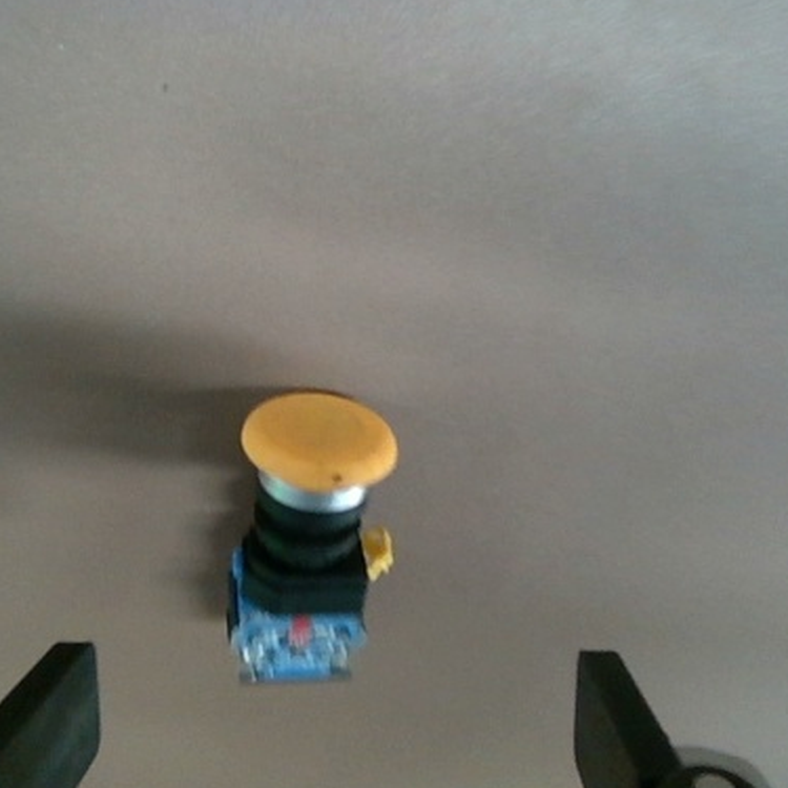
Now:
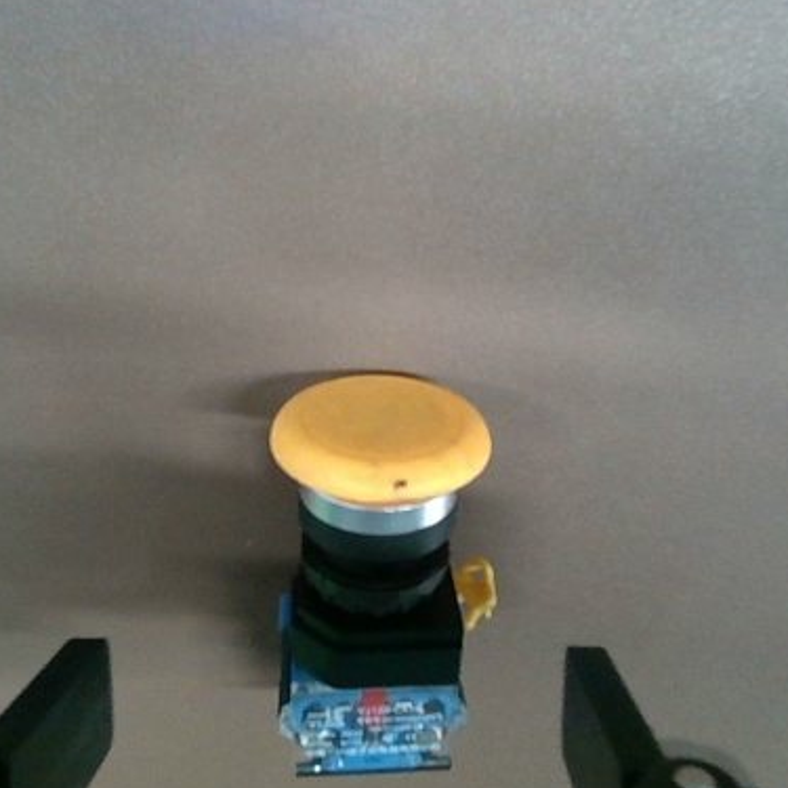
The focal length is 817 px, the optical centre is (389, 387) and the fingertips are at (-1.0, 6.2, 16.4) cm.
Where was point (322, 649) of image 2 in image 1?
[265, 590]
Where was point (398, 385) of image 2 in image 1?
[333, 403]
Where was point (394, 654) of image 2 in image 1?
[317, 595]
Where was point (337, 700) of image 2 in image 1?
[274, 628]
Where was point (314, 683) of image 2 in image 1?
[257, 615]
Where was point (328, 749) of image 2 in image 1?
[264, 664]
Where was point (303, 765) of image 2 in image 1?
[244, 676]
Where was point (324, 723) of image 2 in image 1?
[263, 645]
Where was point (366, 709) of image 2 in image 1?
[295, 635]
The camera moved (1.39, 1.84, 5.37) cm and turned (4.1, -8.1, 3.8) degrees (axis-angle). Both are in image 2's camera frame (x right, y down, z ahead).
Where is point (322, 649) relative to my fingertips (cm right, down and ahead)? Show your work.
Match in image 1: (265, 590)
Lens distortion: small
Corrected for the turn = (265, 590) rotated by (-4.1, 8.1, -3.8) degrees = (396, 655)
Shift in x = 396 - 322 = 74 px
Pixels from centre = 396 - 389 = 7 px
Depth = (focal length * move right - pixels from centre * move ahead) / shift = (817 * 1.39 - 7 * 5.37) / 74 = (1135.63 - 37.59) / 74 = 1098.04 / 74 = 14.8 cm
Right of the camera = (x - centre x) * depth / focal length = (322 - 389) * 14.8 / 817 = -1.2 cm
Down from the camera = (y - centre y) * depth / focal length = (649 - 387) * 14.8 / 817 = 4.7 cm
From the fingertips = (right, down, depth) - fingertips = (-1.2, 4.7, 14.8) - (-1.0, 6.2, 16.4) = (-0.2, -1.5, -1.6) cm
Between the fingers? maybe
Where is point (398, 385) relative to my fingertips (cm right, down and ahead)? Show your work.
Match in image 1: (333, 403)
Lens distortion: small
Corrected for the turn = (333, 403) rotated by (-4.1, 8.1, -3.8) degrees = (452, 462)
Shift in y = 462 - 385 = 77 px
Pixels from centre = 462 - 387 = 75 px
Depth = (focal length * move down - pixels from centre * move ahead) / shift = (817 * 1.84 - 75 * 5.37) / 77 = (1503.28 - 402.75) / 77 = 1100.53 / 77 = 14.3 cm
Right of the camera = (x - centre x) * depth / focal length = (398 - 389) * 14.3 / 817 = 0.2 cm
Down from the camera = (y - centre y) * depth / focal length = (385 - 387) * 14.3 / 817 = 0.0 cm
From the fingertips = (right, down, depth) - fingertips = (0.2, 0.0, 14.3) - (-1.0, 6.2, 16.4) = (1.2, -6.2, -2.1) cm
Between the fingers? no
